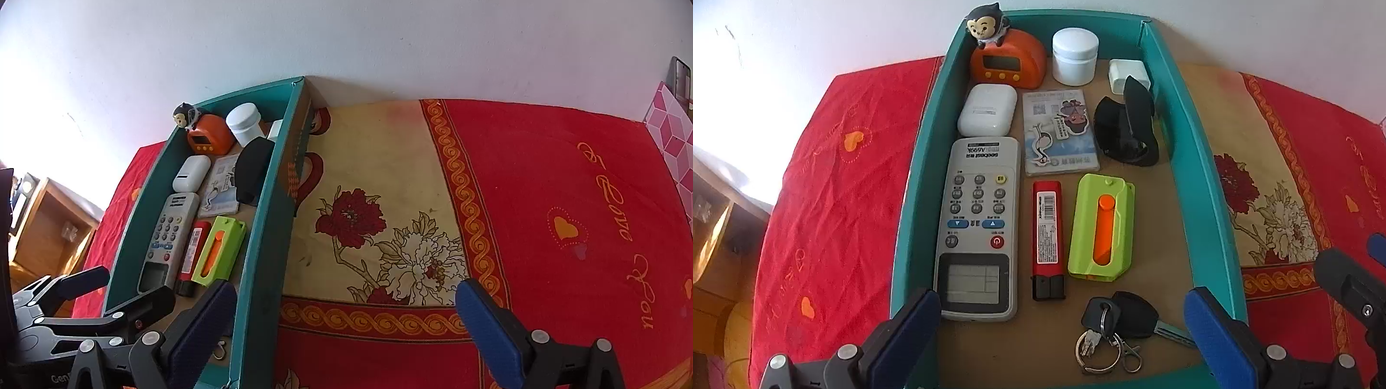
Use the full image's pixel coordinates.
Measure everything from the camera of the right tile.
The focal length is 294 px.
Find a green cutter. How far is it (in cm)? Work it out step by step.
Position in the image: (1103, 230)
Edge pixels: (1073, 224), (1132, 231)
Size in the image = √((1132 - 1073)² + (231 - 224)²) = 59 px
Physical size ≈ 4.1 cm
Distance = focal length × physical size / size in the image = 294 × 4.1 / 59 = 20.4 cm
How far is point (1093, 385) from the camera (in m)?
0.165
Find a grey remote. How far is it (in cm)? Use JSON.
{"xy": [978, 227], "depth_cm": 20.3}
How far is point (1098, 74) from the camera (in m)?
0.298
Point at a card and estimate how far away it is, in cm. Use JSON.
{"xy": [1060, 132], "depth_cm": 25.7}
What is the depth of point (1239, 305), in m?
0.134
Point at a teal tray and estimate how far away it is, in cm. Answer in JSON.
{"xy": [1187, 132], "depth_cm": 20.3}
